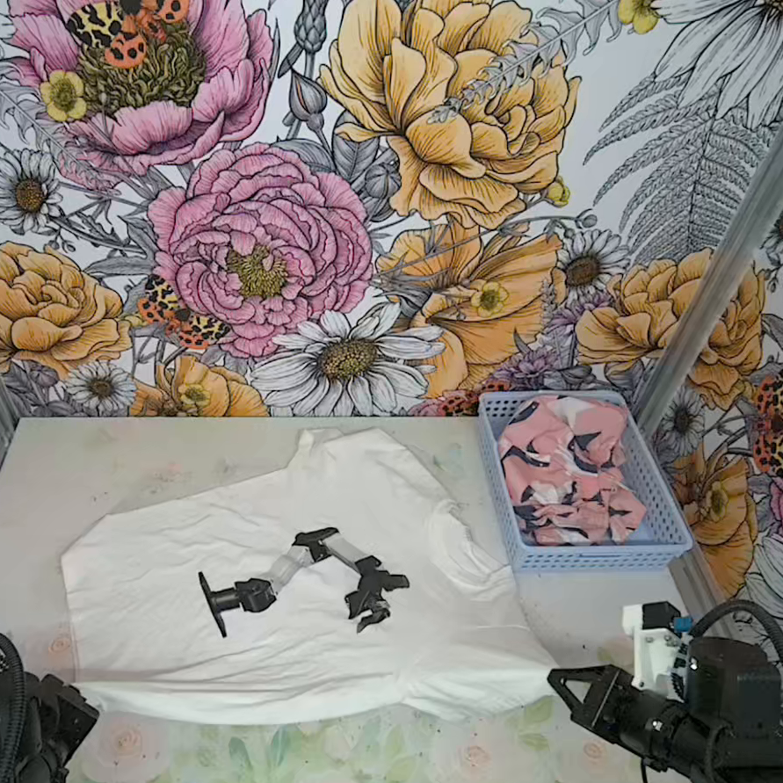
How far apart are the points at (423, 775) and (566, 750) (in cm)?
19.0
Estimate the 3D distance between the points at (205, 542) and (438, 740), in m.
0.456
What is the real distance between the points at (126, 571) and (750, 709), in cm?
80.0
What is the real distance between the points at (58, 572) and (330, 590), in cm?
41.9
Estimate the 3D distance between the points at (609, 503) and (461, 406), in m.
0.322
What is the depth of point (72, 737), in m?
0.643
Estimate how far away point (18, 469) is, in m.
1.155
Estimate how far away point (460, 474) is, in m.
1.160
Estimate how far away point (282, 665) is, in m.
0.918
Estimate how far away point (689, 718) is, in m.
0.591
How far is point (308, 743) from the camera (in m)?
0.864
